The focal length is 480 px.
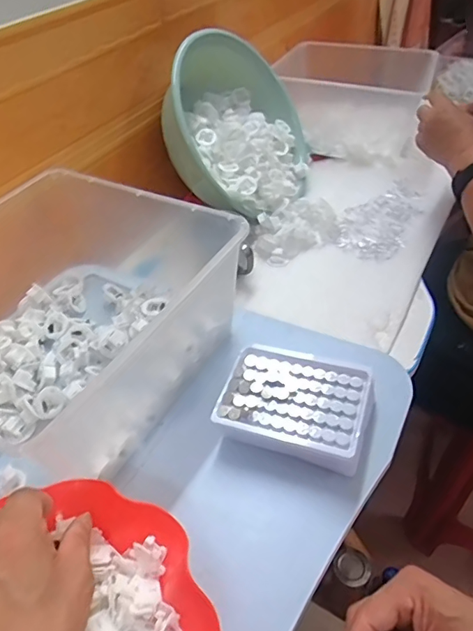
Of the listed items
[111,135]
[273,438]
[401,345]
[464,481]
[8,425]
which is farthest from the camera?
[464,481]

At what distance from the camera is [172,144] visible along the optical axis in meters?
0.712

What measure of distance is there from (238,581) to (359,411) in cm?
17.7

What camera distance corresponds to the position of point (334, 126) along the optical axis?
0.902 meters

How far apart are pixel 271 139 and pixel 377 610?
2.288 ft

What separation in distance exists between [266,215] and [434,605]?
552 mm

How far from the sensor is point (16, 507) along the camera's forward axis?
30.1 cm

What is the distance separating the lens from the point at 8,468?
1.476 feet

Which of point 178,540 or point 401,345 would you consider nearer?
point 178,540

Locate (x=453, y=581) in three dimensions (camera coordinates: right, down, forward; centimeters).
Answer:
(44.9, 55.1, 99.3)

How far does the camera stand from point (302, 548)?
1.336 ft

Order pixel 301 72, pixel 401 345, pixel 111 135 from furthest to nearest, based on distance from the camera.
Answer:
1. pixel 301 72
2. pixel 111 135
3. pixel 401 345

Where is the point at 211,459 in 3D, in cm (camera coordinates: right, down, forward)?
(-2.4, 13.5, 45.0)

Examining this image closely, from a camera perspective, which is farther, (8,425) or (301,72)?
(301,72)

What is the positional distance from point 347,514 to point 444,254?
1.560 ft

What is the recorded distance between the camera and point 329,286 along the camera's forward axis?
2.187 ft

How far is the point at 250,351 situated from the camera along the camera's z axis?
0.488 metres

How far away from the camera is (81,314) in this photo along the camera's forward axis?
599mm

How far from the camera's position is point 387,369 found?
1.646 feet

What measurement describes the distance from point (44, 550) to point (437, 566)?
0.961m

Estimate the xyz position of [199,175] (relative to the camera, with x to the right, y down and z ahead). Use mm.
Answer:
(-55, -205, 700)

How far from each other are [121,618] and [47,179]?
47.9 centimetres

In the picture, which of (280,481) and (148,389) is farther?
(148,389)
